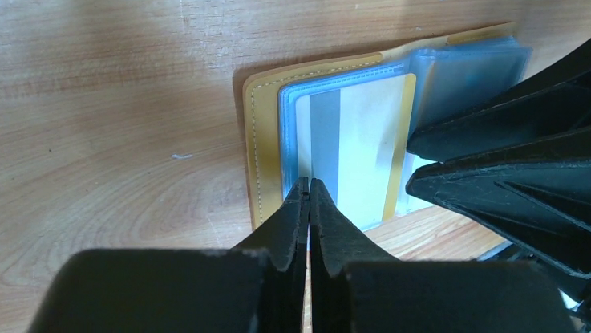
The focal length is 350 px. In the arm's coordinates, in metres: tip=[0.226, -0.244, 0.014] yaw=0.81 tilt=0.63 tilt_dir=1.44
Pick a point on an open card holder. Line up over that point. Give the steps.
Open card holder: at (258, 149)
Spot straight below the gripper: (297, 172)
Gap right in the image ≈ -0.019 m
Gap up in the image ≈ 0.018 m
Image right, in the arm's axes = (cos(yaw), sin(yaw)) = (cos(0.81), sin(0.81)) = (0.689, 0.724)
Image up, in the arm's axes = (-sin(yaw), cos(yaw)) = (-0.724, 0.689)
Move = gap right × image right + gap up × image up = -0.019 × (0.689, 0.724) + 0.018 × (-0.724, 0.689) = (-0.026, -0.001) m
New position = tip + move = (0.226, -0.244) + (-0.026, -0.001) = (0.200, -0.245) m
Distance to move = √((-0.026)² + (-0.001)²) = 0.026 m
Lined up before the move (within 0.02 m)? 0.026 ≥ 0.02, so no
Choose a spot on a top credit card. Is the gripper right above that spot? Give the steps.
Top credit card: at (358, 140)
Spot straight below the gripper: (297, 172)
Gap right in the image ≈ 0.025 m
Gap up in the image ≈ 0.014 m
Image right, in the arm's axes = (cos(yaw), sin(yaw)) = (cos(0.81), sin(0.81)) = (0.689, 0.724)
Image up, in the arm's axes = (-sin(yaw), cos(yaw)) = (-0.724, 0.689)
Move = gap right × image right + gap up × image up = 0.025 × (0.689, 0.724) + 0.014 × (-0.724, 0.689) = (0.007, 0.028) m
New position = tip + move = (0.226, -0.244) + (0.007, 0.028) = (0.233, -0.216) m
Distance to move = √(0.007² + 0.028²) = 0.029 m
Lined up (within 0.02 m)? 0.029 ≥ 0.02, so no
